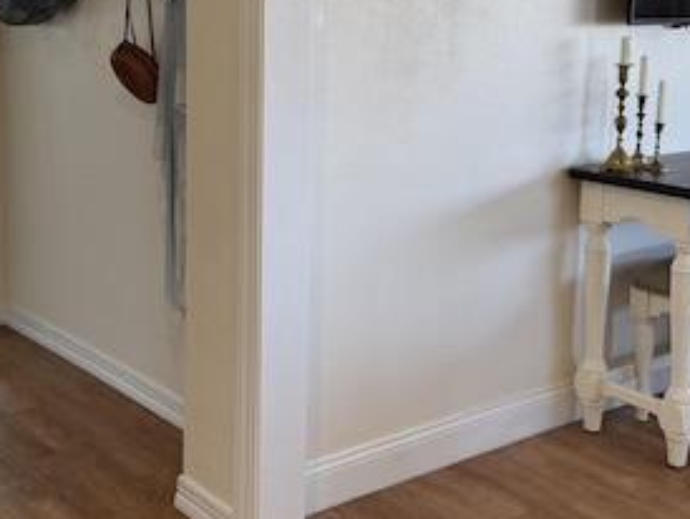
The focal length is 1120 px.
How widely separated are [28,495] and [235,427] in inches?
26.8

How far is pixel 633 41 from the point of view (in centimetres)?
337

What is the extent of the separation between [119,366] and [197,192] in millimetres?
1189

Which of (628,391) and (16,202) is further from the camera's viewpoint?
(16,202)

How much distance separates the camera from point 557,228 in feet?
10.9

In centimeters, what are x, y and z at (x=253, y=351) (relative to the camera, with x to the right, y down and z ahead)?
(-21, 21, 259)

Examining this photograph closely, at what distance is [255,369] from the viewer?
259cm

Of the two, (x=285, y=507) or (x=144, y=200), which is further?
(x=144, y=200)

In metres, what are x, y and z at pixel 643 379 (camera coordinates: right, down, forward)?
(0.90, 0.36, 3.47)

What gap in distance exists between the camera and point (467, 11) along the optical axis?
2.94 m

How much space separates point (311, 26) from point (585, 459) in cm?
153

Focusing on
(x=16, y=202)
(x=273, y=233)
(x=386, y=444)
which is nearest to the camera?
(x=273, y=233)

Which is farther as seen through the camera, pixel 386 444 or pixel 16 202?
pixel 16 202

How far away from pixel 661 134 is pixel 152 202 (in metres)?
1.55

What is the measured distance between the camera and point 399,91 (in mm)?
2858

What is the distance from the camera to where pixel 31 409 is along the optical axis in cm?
353

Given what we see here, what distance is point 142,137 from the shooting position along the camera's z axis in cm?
336

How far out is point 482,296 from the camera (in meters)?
3.18

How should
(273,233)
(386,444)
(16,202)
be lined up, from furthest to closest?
(16,202)
(386,444)
(273,233)

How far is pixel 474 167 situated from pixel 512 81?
0.88 feet

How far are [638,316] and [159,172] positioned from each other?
4.92ft

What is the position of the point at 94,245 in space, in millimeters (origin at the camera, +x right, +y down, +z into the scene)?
(-825, -49, 3707)

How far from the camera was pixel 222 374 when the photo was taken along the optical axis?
8.81 feet
